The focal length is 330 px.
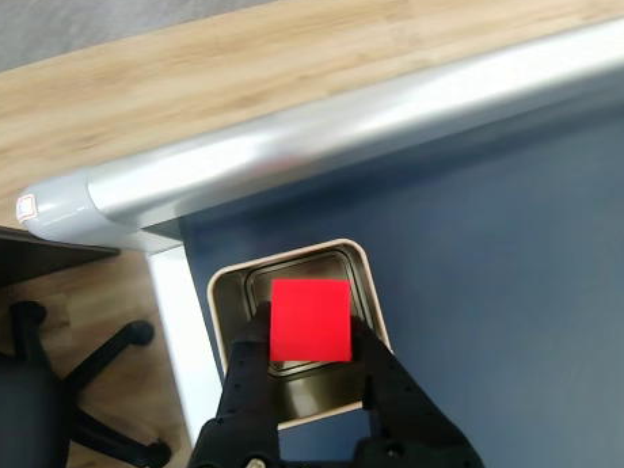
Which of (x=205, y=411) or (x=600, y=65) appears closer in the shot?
(x=600, y=65)

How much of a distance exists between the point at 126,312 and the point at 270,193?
1266 mm

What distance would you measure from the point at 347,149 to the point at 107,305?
4.616ft

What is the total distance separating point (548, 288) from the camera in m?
0.231

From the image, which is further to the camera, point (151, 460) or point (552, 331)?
point (151, 460)

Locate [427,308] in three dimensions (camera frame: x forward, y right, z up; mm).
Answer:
(230, 81, -53)

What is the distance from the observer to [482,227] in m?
0.237

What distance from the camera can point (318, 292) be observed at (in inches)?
5.19

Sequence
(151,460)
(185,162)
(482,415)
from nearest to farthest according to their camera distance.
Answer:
1. (185,162)
2. (482,415)
3. (151,460)

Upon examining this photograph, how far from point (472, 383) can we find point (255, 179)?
198mm

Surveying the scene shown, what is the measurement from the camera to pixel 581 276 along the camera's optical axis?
0.231 m

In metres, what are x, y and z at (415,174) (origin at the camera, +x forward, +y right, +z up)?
(0.242, 0.076, 0.043)

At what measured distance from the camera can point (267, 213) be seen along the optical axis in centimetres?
23.8

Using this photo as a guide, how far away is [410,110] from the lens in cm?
14.2

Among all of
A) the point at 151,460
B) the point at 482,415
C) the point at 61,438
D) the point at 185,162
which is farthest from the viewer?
the point at 151,460

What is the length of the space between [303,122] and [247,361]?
0.095 metres

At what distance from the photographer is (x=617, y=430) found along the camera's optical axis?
21.5 cm

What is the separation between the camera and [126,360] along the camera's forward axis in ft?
3.980

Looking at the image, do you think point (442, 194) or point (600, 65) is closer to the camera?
point (600, 65)

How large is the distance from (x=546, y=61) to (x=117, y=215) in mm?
196

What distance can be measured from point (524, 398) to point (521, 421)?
0.015m

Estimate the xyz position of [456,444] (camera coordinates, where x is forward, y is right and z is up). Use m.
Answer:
(0.081, 0.036, -0.052)

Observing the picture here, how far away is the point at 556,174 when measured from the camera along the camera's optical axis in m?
0.241
